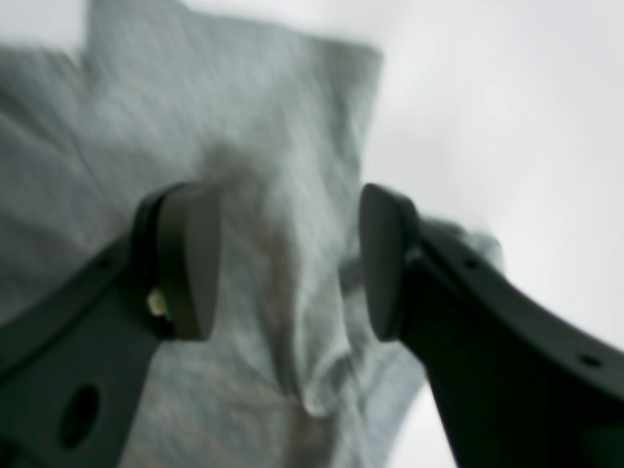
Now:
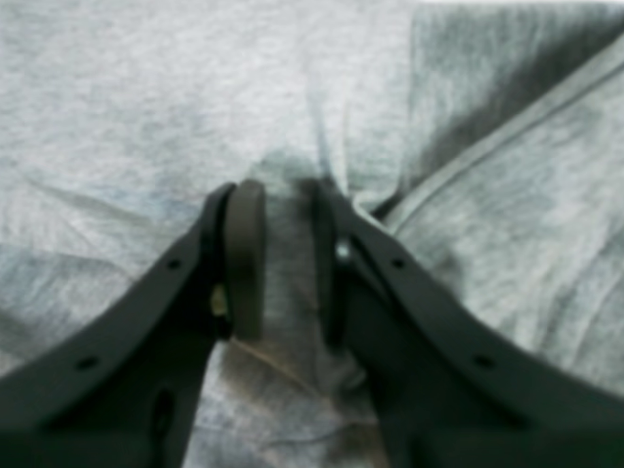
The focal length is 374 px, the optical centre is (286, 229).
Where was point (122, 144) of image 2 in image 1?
[281, 118]
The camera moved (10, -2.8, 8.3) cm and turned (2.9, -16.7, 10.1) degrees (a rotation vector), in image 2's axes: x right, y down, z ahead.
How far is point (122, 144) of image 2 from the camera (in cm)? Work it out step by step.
Match in image 1: (281, 118)
Lens distortion: small
Corrected for the turn = (281, 118) rotated by (-2.9, 16.7, -10.1) degrees = (373, 128)
Parallax in x = 373 − 122 = 251 px
Pixels from centre = 373 − 286 = 87 px
Depth = (focal length × move right − pixels from centre × move ahead) ÷ parallax = (374 × 10 − 87 × 8.3) ÷ 251 = (3740 − 722.1) ÷ 251 = 3017.9 ÷ 251 = 12.0 cm
